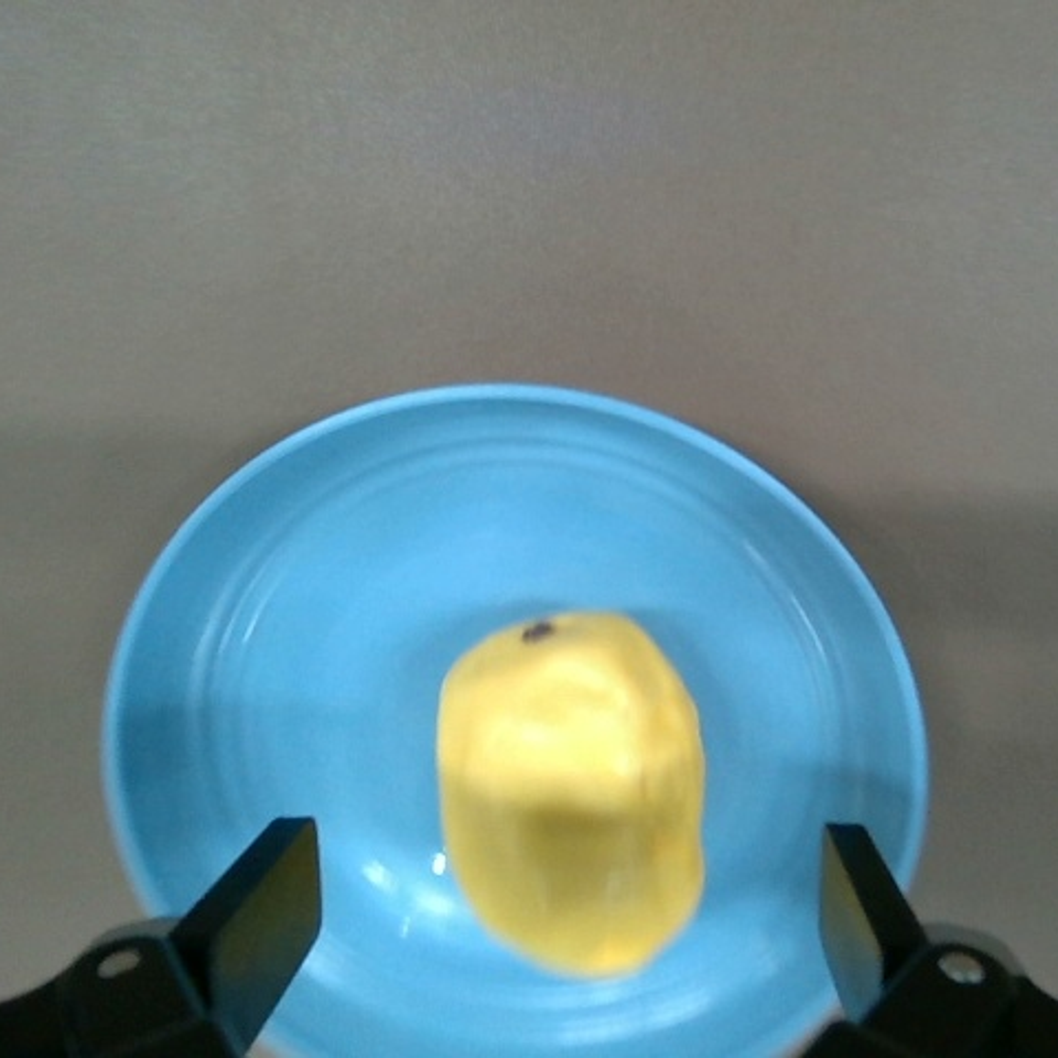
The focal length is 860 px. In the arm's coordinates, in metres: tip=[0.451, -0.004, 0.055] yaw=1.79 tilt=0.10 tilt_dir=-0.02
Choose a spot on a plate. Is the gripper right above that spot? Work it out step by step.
Plate: pixel (424, 519)
Where the gripper would land: (583, 800)
Offset right in the picture ≈ -0.041 m
Offset up in the picture ≈ 0.052 m
Picture right, in the arm's axes = (cos(yaw), sin(yaw)) = (cos(1.79), sin(1.79)) = (-0.217, 0.976)
Picture up, in the arm's axes = (-sin(yaw), cos(yaw)) = (-0.976, -0.217)
Move = offset right * picture right + offset up * picture up = -0.041 * (-0.217, 0.976) + 0.052 * (-0.976, -0.217) = (-0.042, -0.051) m
New position = tip + move = (0.451, -0.004) + (-0.042, -0.051) = (0.409, -0.055) m
Length of the move = sqrt((-0.042)^2 + (-0.051)^2) = 0.066 m
Lined up (within 0.02 m)? 0.066 >= 0.02, so no
